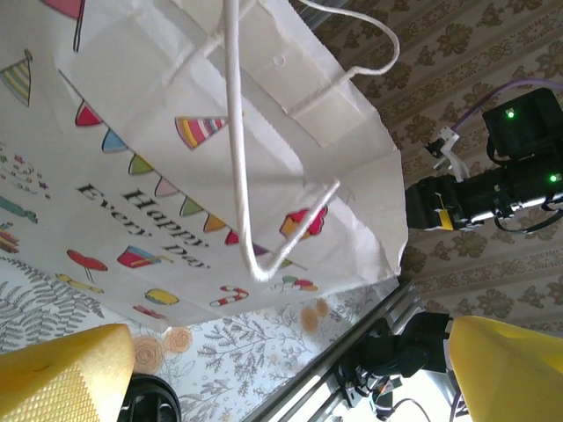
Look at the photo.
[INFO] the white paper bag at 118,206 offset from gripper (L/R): left 9cm
